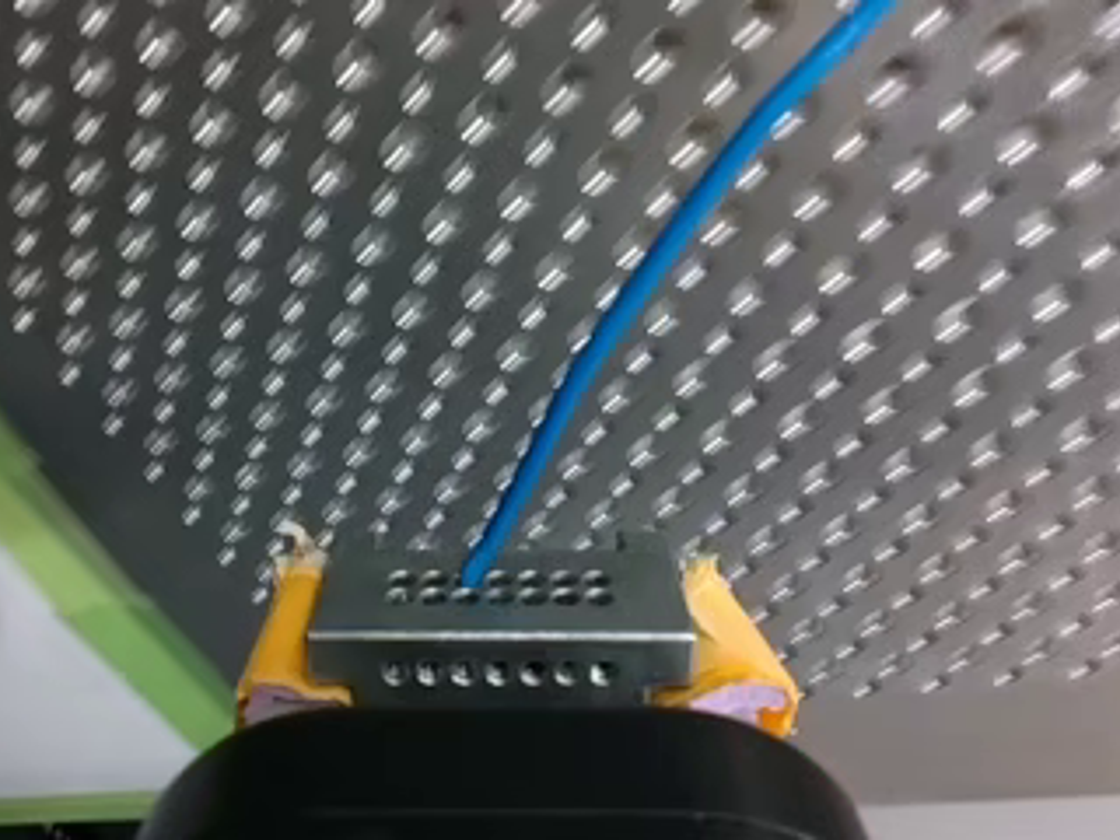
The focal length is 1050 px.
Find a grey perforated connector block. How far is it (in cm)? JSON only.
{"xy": [572, 635], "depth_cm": 10.9}
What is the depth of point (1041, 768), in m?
0.337
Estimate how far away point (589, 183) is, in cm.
23.4
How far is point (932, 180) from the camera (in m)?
0.217
